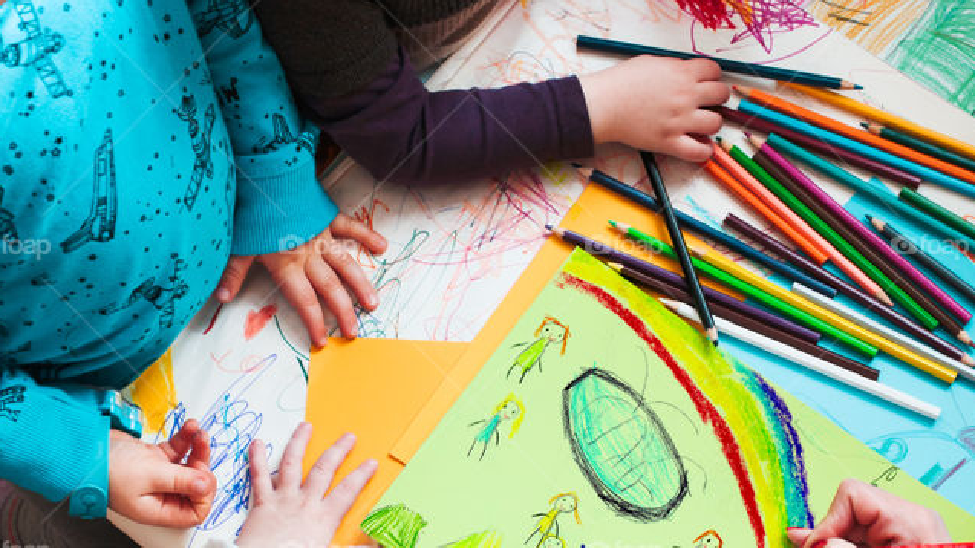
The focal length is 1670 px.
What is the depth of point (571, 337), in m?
0.957
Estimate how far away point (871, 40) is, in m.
1.016
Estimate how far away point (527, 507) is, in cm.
92.0
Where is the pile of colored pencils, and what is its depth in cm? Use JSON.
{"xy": [845, 253], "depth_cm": 97.0}
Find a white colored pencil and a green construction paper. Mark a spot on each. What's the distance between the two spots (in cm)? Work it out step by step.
White colored pencil: at (815, 363), depth ≈ 94.4 cm
Green construction paper: at (640, 498), depth ≈ 91.9 cm
Offset in the image plane ≈ 12.6 cm
Depth offset = 94.4 − 91.9 = 2.5 cm
Total distance = √(offset in the image plane² + depth offset²) = √(12.6² + 2.5²) = 12.8 cm
